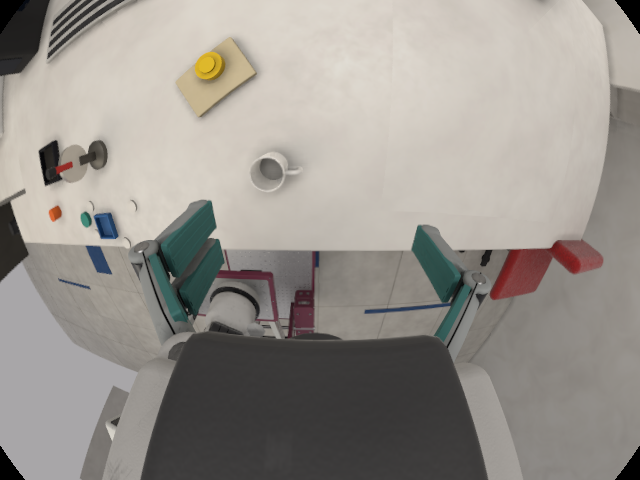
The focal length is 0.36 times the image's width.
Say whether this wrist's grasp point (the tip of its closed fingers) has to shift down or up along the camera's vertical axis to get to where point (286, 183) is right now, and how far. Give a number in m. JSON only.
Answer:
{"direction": "up", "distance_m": 0.141}

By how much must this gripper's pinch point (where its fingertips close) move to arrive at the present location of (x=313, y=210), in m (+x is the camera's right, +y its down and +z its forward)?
(-0.015, -0.076, 0.475)

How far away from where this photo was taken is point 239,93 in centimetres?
44.9

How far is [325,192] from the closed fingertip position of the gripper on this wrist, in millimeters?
467

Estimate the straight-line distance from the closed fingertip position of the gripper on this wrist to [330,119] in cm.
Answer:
45.8

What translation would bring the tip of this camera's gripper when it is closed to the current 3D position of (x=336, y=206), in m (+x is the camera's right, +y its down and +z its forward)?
(0.046, -0.086, 0.471)

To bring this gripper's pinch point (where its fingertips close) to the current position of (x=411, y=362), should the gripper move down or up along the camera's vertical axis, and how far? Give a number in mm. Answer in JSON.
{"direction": "down", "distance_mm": 16}

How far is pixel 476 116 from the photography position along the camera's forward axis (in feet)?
1.55

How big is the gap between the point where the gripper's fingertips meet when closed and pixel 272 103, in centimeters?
47.6

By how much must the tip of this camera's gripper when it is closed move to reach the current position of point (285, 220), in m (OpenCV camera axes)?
(-0.092, -0.050, 0.486)

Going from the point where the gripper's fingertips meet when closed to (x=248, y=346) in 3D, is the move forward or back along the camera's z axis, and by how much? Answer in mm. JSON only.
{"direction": "back", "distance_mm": 112}

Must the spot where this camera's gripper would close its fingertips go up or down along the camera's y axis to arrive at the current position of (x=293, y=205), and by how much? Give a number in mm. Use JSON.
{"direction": "up", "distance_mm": 88}

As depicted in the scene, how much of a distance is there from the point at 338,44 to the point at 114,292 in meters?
2.88

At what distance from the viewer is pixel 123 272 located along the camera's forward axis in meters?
1.63

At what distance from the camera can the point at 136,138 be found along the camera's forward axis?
1.540 feet

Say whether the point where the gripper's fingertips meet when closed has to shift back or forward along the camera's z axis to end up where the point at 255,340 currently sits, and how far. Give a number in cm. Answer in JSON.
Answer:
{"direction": "back", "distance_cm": 11.1}

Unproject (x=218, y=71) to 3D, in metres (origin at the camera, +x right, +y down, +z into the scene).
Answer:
(-0.229, -0.379, 0.383)

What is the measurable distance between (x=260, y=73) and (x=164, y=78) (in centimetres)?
27.5

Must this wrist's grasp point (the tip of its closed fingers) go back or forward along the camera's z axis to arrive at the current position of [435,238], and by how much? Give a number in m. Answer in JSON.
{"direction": "back", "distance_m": 0.019}

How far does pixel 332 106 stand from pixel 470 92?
1.293 ft
